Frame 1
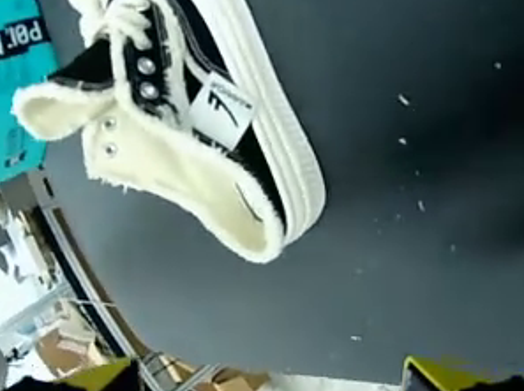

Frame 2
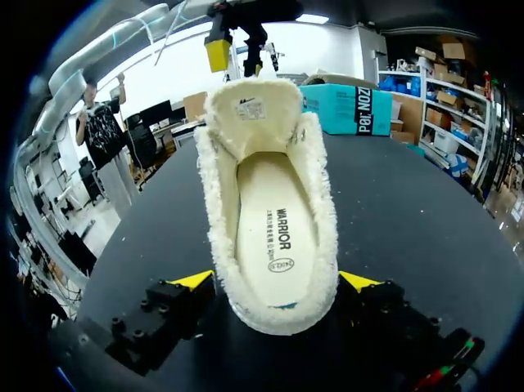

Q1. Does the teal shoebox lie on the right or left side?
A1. right

